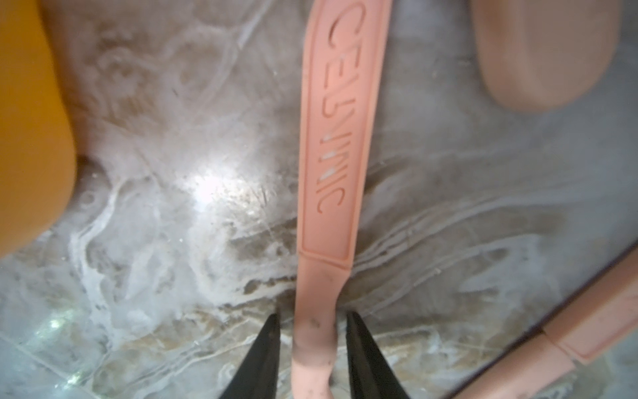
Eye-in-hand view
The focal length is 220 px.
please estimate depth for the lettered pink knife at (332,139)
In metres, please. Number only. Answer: 0.061
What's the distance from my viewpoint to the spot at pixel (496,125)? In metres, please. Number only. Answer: 0.062
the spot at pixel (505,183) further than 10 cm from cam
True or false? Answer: False
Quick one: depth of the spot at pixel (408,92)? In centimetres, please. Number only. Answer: 6.0
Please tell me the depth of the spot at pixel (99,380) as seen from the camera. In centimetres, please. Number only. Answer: 12.7
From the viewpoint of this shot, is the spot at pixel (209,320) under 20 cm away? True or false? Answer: True
